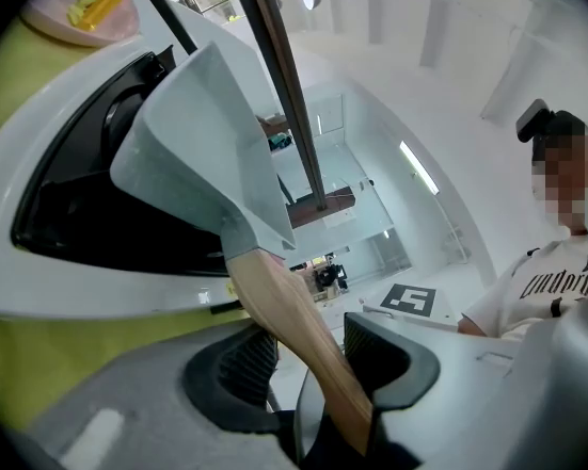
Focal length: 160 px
depth from camera for the handle at (x=283, y=310)
Give it in meters. Answer: 0.07 m
Based on this photo, what's the distance between the handle at (x=283, y=310) and the spot at (x=403, y=296)? Give it in meters. Answer: 0.15 m
which of the spot at (x=403, y=296) and the spot at (x=370, y=154) does the camera see from farther away Answer: The spot at (x=370, y=154)
Camera distance of the spot at (x=248, y=298)? Give it in meters. Answer: 0.08 m
How much distance separates the camera from the spot at (x=356, y=112)? Give it in meters. Answer: 2.93 m
Is the spot at (x=291, y=98) or the spot at (x=426, y=277) the nearer one? Answer: The spot at (x=291, y=98)
How far is the spot at (x=356, y=112) away from the spot at (x=248, y=298)? Give it in meters. Answer: 4.24 m
